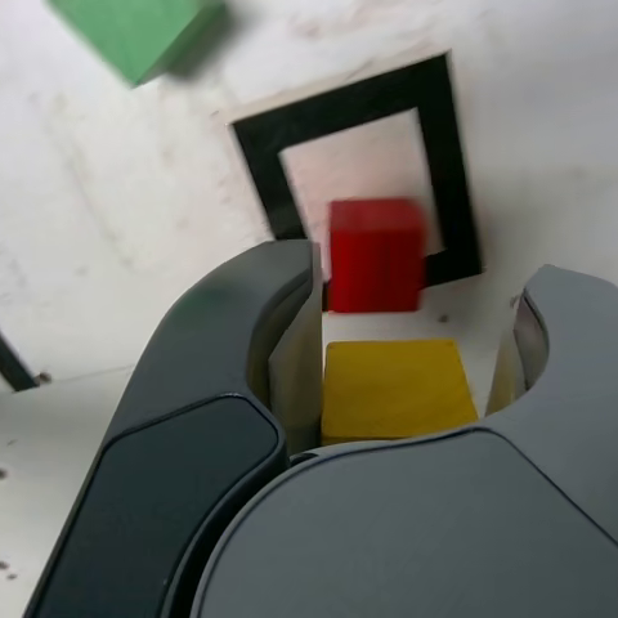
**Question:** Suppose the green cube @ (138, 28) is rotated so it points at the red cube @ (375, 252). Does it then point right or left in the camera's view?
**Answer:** right

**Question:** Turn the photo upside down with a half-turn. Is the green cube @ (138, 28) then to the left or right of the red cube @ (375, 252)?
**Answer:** right

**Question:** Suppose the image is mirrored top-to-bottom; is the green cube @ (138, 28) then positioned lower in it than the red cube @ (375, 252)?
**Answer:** yes

